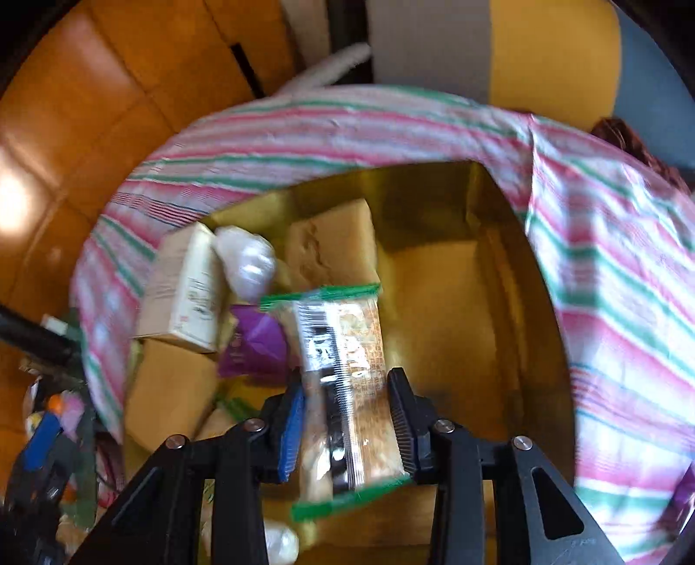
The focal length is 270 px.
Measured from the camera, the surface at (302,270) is 171 mm away.
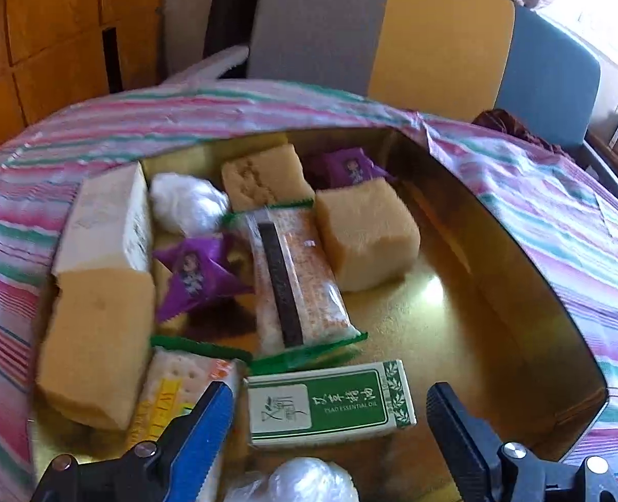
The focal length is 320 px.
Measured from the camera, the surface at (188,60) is 1129 mm away.
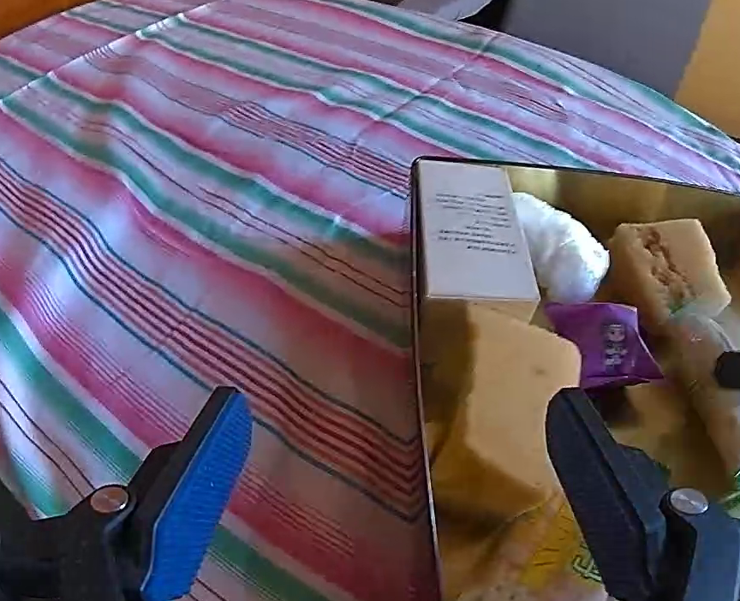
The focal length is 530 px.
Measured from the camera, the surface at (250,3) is 563 mm away.
